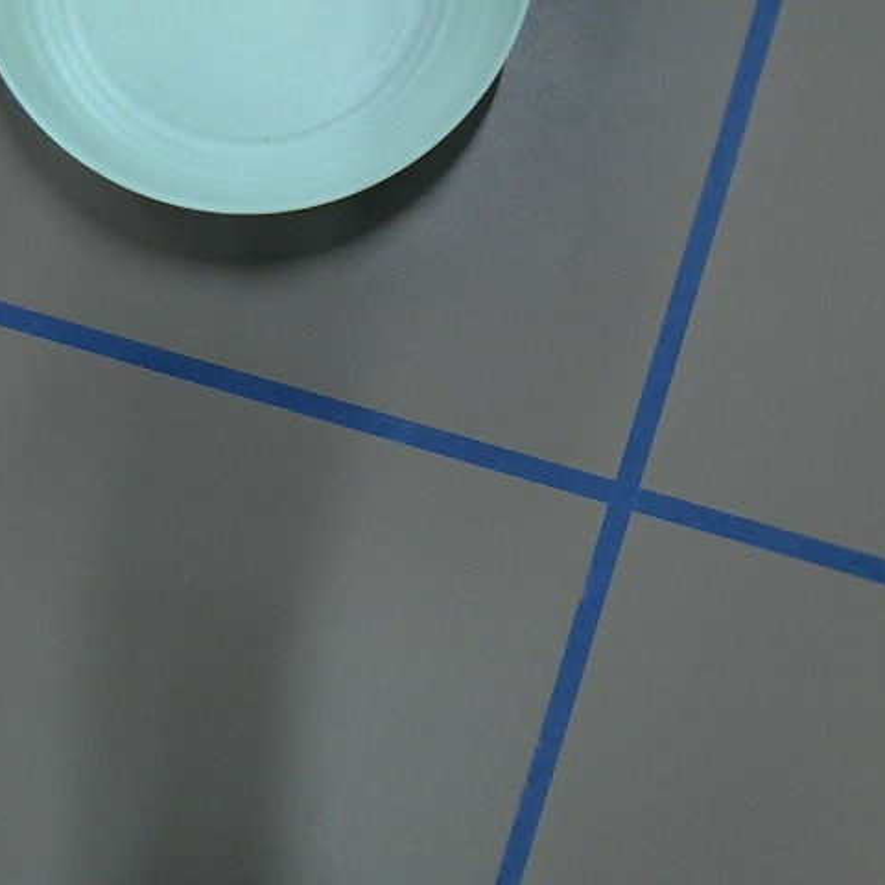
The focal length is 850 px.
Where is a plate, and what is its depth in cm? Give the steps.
Location: (212, 106)
Edge pixels: (24, 106), (471, 106)
Apparent span = 471 - 24 = 447 px
Real span ~ 17.6 cm
Distance from the camera = focal length * real span / apparent span = 850 * 17.6 / 447 = 33.5 cm
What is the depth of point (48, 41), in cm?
34.9
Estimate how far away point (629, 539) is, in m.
0.360
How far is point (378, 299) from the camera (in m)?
0.362
